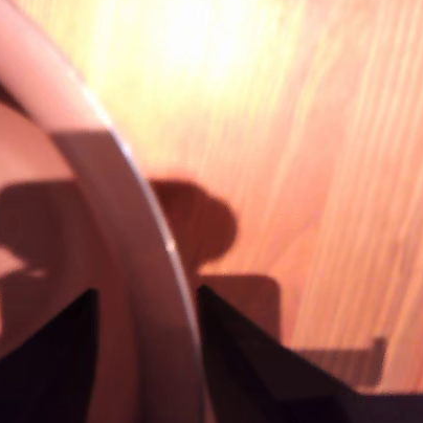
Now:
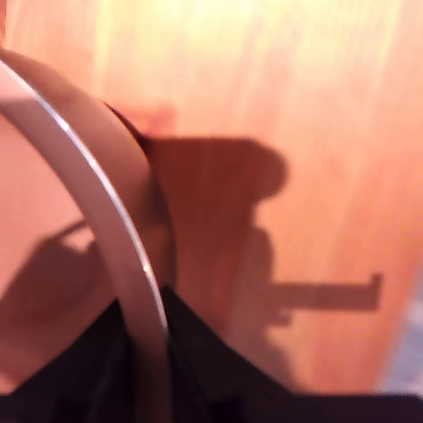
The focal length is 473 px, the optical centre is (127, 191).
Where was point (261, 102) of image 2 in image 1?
[304, 168]
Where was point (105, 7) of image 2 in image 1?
[100, 44]
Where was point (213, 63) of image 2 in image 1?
[242, 118]
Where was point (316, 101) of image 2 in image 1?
[375, 167]
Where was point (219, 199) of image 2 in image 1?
[249, 294]
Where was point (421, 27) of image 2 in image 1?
out of view
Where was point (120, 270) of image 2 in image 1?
moved
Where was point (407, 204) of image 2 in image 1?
out of view
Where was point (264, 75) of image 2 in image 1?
[308, 135]
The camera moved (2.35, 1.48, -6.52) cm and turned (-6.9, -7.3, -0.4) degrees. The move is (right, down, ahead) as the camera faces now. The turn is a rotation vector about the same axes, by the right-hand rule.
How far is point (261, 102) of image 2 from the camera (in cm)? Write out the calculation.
Match in image 1: (304, 168)
Lens distortion: small
Corrected for the turn = (304, 168) rotated by (6.9, 7.3, 0.4) degrees = (380, 109)
Disparity in x = 380 − 261 = 119 px
Pixels from centre = 380 − 127 = 253 px
Depth = (focal length × move right − pixels from centre × move ahead) / disparity = (473 × 2.35 − 253 × (-6.52)) / 119 = (1111.55 − (-1649.56)) / 119 = 2761.11 / 119 = 23.2 cm
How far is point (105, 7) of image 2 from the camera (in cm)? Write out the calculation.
Match in image 1: (100, 44)
Lens distortion: small
Corrected for the turn = (100, 44) rotated by (6.9, 7.3, 0.4) degrees = (162, -21)
Disparity in x = 162 − 105 = 57 px
Pixels from centre = 162 − 127 = 35 px
Depth = (focal length × move right − pixels from centre × move ahead) / disparity = (473 × 2.35 − 35 × (-6.52)) / 57 = (1111.55 − (-228.2)) / 57 = 1339.75 / 57 = 23.5 cm
